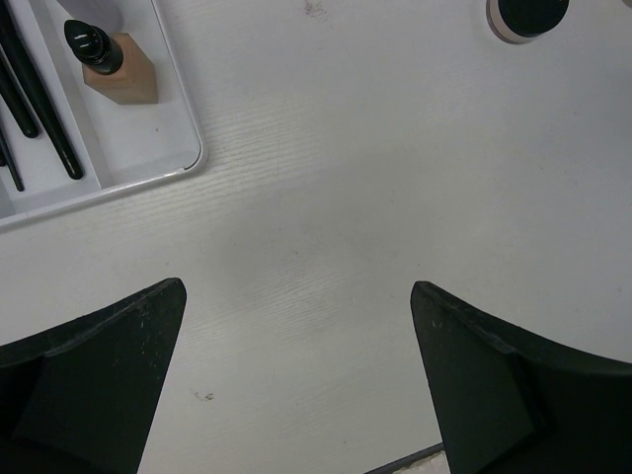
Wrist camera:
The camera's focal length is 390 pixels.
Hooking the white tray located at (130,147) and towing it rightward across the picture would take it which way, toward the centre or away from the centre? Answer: toward the centre
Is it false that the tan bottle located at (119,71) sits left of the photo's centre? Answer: no
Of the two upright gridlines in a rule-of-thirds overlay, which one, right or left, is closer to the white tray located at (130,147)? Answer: left
